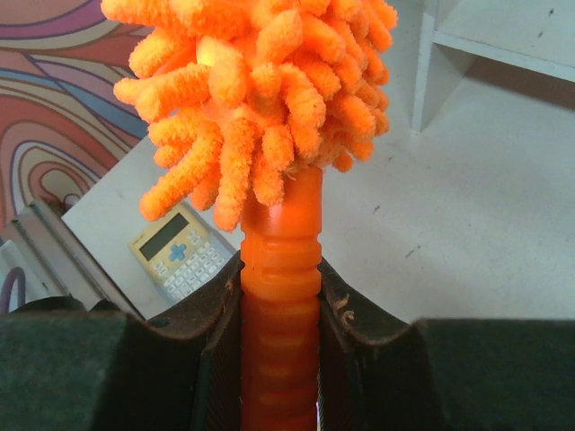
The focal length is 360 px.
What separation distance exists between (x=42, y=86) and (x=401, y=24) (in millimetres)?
463

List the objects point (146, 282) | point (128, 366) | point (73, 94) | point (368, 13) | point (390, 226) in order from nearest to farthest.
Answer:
1. point (128, 366)
2. point (368, 13)
3. point (390, 226)
4. point (146, 282)
5. point (73, 94)

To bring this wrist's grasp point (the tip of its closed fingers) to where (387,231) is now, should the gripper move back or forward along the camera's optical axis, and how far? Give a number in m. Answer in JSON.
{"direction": "forward", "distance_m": 0.197}

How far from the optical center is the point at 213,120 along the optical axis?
0.09 m

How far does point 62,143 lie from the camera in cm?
47.9

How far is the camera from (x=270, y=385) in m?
0.10

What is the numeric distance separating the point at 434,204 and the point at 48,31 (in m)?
0.47

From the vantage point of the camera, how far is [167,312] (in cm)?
8.4

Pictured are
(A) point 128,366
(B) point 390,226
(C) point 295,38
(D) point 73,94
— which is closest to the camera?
(A) point 128,366

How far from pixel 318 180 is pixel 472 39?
0.809 feet

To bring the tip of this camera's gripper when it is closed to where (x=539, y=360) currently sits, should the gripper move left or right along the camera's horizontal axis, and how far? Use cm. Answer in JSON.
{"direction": "right", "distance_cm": 2.5}

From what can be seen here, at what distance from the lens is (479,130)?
0.37 meters

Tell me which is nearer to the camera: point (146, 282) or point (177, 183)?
point (177, 183)

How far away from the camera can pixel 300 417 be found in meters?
0.10

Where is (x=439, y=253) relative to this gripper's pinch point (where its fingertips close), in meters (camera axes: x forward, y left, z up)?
(0.174, -0.142, -0.014)

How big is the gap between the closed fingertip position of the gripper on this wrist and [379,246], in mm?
212

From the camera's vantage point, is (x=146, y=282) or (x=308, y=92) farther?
(x=146, y=282)

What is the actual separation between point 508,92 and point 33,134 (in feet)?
1.86

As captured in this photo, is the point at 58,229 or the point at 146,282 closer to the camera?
the point at 146,282

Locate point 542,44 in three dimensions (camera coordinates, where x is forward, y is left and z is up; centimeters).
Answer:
(25.0, -18.1, 12.4)

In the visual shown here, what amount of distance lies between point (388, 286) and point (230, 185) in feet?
0.89

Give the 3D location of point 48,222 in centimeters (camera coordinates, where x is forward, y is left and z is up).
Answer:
(46.6, 31.5, -0.4)

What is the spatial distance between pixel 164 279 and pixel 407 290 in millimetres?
236

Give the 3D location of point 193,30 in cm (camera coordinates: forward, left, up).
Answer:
(8.1, 2.1, 4.4)

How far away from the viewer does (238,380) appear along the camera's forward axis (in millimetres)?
99

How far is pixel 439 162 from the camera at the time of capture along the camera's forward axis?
0.37 metres

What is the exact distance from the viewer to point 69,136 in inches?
18.98
